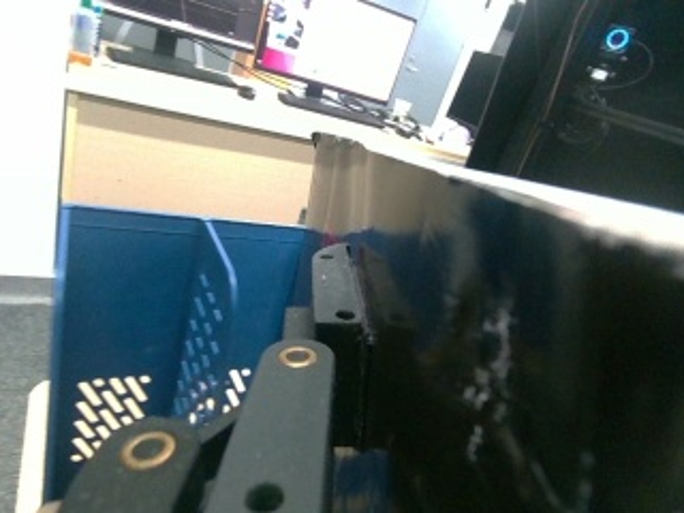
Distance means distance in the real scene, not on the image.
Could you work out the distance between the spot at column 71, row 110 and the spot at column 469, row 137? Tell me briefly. Straight line: 1.67 m.
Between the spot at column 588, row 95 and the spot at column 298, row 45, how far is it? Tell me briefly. 1.04 m
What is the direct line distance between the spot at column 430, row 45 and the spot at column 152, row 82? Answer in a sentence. I get 3.64 m.
